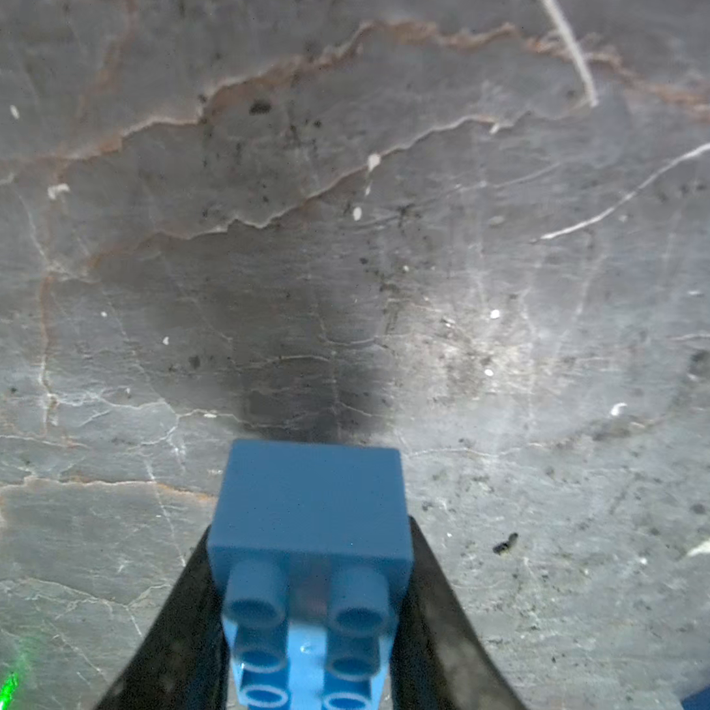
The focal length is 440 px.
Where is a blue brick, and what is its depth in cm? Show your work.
Position in the image: (308, 542)
Edge pixels: (212, 572), (407, 582)
Size in the image = sqrt((407 - 212)**2 + (582 - 572)**2) = 195 px
Real size ~ 3.1 cm
Depth = focal length * real size / size in the image = 440 * 3.1 / 195 = 7.0 cm
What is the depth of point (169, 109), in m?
0.081
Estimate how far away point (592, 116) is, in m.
0.078
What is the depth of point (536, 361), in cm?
10.0
